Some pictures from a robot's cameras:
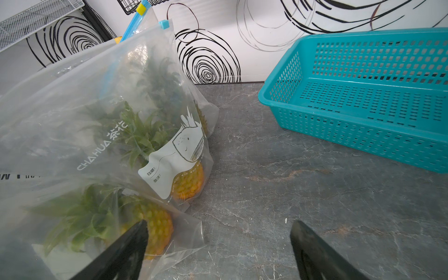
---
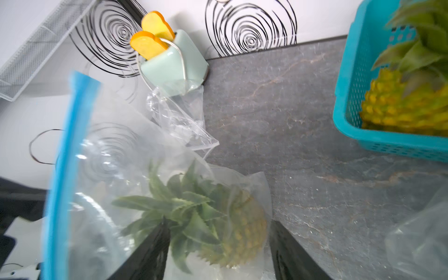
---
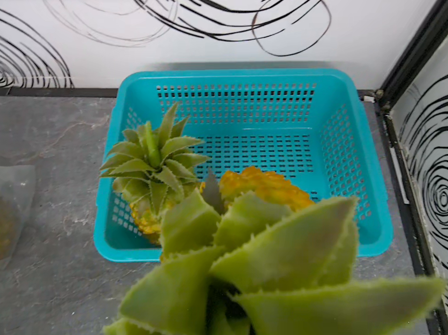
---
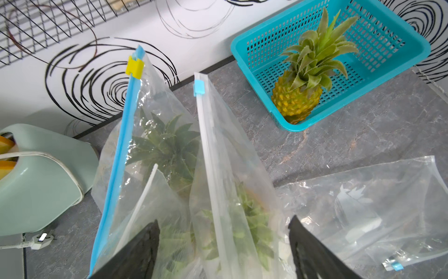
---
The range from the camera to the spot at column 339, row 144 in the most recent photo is 38.8 centimetres.
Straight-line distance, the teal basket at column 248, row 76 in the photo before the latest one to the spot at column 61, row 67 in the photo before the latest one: 36.3 centimetres.
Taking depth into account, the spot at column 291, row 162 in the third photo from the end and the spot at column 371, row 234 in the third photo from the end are 14.5 centimetres apart.
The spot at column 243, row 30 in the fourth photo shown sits 47.1 centimetres from the camera.
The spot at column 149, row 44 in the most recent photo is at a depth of 38.3 centimetres.
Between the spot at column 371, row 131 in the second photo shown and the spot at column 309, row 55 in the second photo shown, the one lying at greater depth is the spot at column 309, row 55 in the second photo shown.
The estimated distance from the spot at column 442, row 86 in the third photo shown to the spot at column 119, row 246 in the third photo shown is 51.8 centimetres.
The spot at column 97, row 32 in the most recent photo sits 31.9 centimetres from the camera.
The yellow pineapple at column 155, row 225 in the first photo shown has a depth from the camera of 27.1 centimetres.
